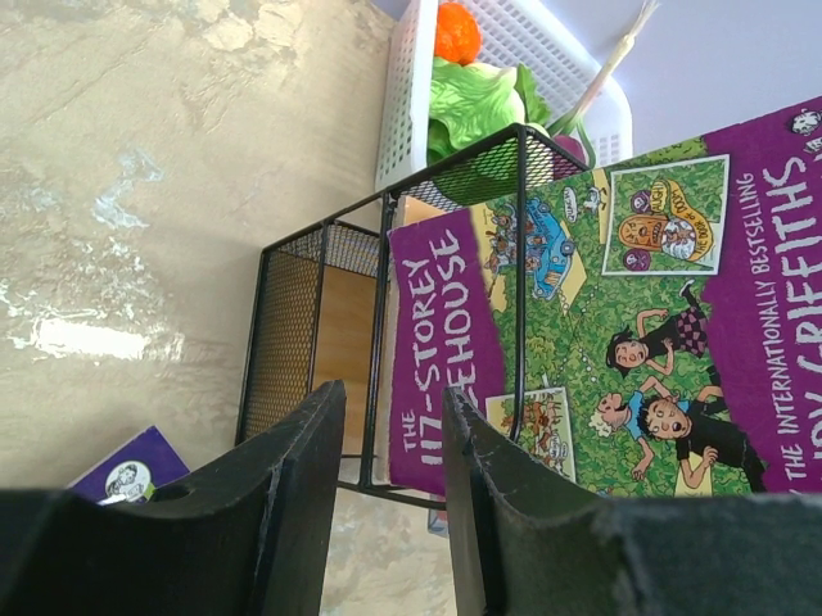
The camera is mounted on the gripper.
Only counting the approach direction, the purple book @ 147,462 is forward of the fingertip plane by 4.8 cm.
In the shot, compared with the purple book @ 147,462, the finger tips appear higher.
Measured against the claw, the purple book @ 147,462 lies left.
